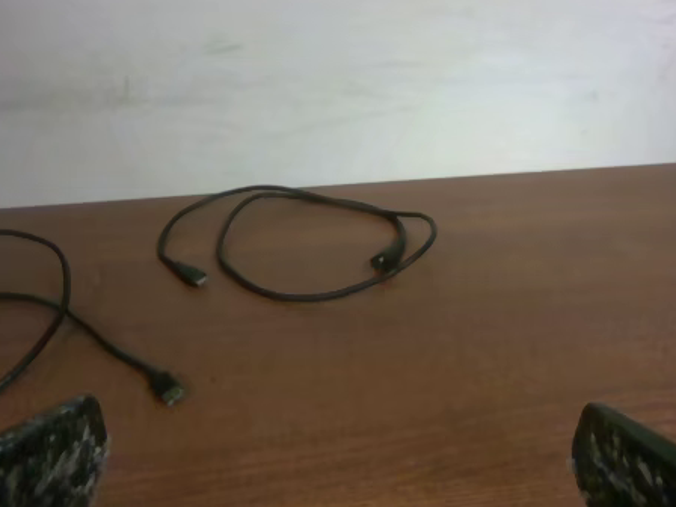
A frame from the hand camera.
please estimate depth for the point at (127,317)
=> ~41.0cm.
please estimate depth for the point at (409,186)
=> ~62.2cm.
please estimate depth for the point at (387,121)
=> ~59.8cm.
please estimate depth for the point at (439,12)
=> ~54.1cm.
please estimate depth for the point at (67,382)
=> ~34.7cm.
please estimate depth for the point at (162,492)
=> ~27.1cm.
